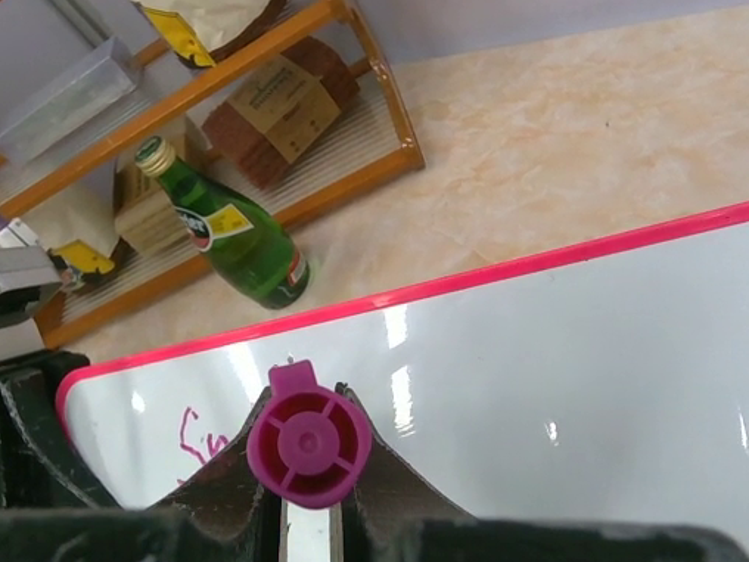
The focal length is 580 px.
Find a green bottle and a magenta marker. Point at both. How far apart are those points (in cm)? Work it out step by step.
Green bottle: at (239, 238), depth ≈ 46.6 cm
Magenta marker: at (308, 440), depth ≈ 9.1 cm
Offset across the image ≈ 11.0 cm
Depth offset = 46.6 - 9.1 = 37.5 cm
Straight-line distance = sqrt(offset across the image^2 + depth offset^2) = sqrt(11.0^2 + 37.5^2) = 39.1 cm
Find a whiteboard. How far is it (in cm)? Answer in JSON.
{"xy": [614, 378], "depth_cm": 18.3}
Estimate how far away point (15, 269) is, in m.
0.270
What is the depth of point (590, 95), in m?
0.483
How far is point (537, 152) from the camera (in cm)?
48.1
